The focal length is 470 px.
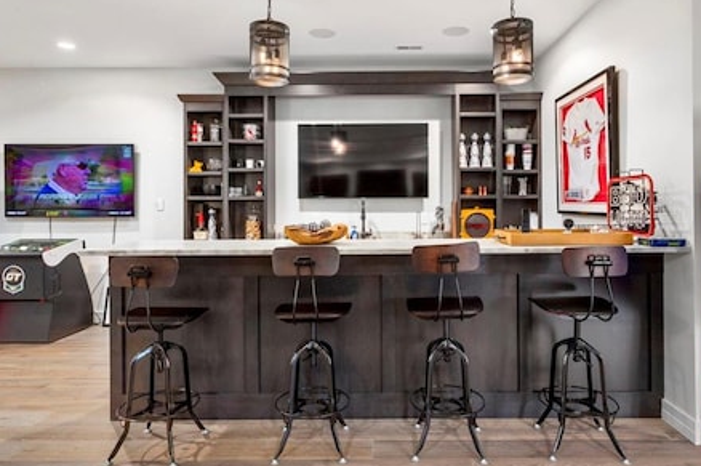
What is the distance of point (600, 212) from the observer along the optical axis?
10.8 ft

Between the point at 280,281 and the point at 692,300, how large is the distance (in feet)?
7.46

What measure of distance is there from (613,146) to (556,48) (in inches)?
58.6

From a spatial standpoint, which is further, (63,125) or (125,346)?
(63,125)

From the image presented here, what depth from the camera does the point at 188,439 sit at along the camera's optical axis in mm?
2697

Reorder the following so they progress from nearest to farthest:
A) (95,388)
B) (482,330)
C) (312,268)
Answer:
1. (312,268)
2. (482,330)
3. (95,388)

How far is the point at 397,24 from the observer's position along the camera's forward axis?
3749 mm

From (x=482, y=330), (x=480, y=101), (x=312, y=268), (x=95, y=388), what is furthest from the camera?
(x=480, y=101)

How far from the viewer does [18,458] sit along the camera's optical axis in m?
2.57

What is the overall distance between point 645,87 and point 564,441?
6.91 ft

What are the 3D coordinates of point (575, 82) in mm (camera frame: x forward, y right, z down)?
(3647, 1843, -1232)

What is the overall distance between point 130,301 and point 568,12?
364 cm

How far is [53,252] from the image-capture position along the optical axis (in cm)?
305

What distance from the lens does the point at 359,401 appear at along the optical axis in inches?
113

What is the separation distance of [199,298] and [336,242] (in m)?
0.87

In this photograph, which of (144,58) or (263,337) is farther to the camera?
(144,58)

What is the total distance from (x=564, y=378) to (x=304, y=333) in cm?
143

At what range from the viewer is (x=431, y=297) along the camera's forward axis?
2.76m

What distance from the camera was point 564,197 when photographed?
390cm

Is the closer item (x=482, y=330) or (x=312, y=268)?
(x=312, y=268)

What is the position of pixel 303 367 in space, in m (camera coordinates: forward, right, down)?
(2.89, -0.27, 0.80)

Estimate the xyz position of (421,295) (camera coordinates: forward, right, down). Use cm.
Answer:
(278, 43, 36)

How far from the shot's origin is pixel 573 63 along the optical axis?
366 centimetres
